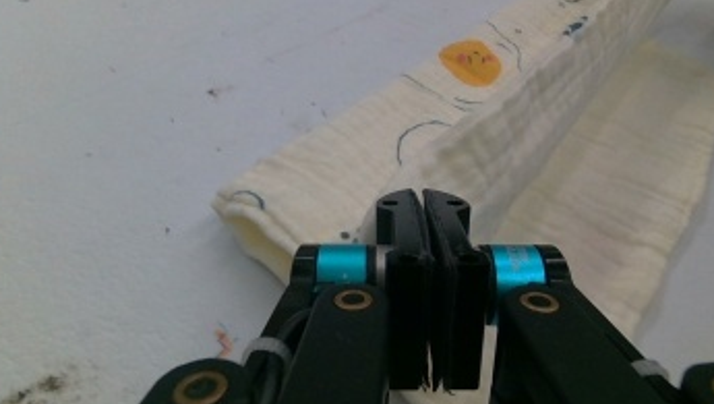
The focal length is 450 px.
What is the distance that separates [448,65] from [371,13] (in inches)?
3.10

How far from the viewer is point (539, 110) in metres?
0.185

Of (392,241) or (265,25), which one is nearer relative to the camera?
(392,241)

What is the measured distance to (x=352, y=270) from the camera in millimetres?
86

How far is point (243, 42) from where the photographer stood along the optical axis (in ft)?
0.887

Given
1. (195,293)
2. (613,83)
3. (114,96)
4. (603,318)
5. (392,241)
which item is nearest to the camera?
(603,318)

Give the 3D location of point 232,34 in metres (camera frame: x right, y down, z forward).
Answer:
(-0.075, -0.102, 0.275)

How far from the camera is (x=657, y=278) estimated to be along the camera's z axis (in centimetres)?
17.4

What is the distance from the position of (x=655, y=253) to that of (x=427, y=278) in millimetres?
152

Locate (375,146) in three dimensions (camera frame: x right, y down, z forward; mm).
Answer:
(9, -26, 212)

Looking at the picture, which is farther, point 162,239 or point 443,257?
point 162,239

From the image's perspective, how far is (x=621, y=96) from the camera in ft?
0.858

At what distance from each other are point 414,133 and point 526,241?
76mm

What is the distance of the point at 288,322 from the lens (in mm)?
75

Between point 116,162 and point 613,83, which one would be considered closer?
point 116,162

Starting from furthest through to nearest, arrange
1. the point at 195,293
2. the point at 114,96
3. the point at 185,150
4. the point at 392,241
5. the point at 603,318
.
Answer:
the point at 114,96
the point at 185,150
the point at 195,293
the point at 392,241
the point at 603,318

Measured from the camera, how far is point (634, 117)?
24.9 centimetres

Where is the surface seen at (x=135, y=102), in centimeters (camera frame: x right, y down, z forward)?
(-10.9, -4.9, 22.5)

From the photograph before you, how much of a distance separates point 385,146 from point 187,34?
0.150m

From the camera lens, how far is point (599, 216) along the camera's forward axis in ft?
0.640

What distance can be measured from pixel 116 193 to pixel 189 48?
0.114 meters

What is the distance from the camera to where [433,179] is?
15.8 cm

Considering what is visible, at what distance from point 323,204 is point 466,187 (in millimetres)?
56
